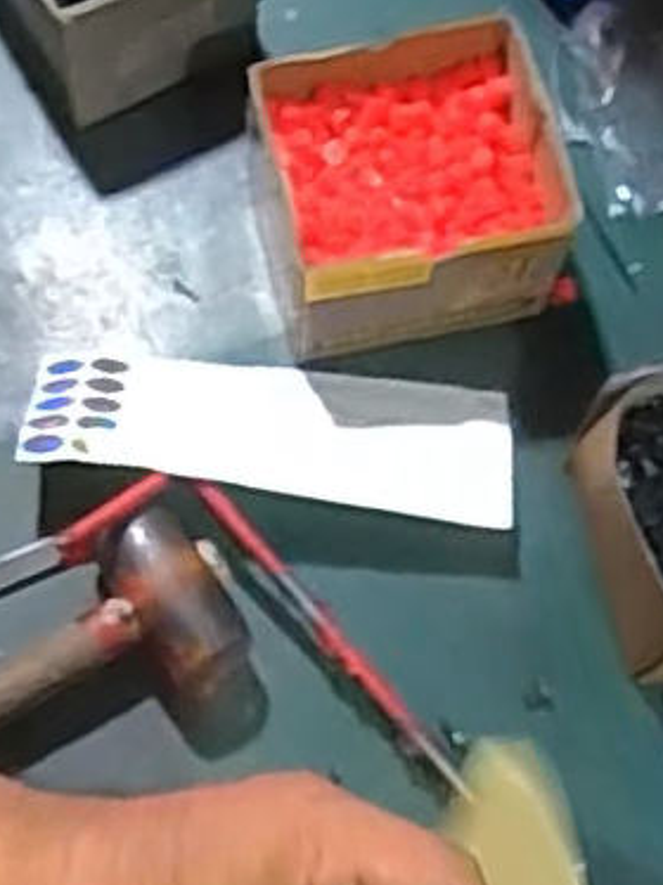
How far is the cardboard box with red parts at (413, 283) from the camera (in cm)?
77.7
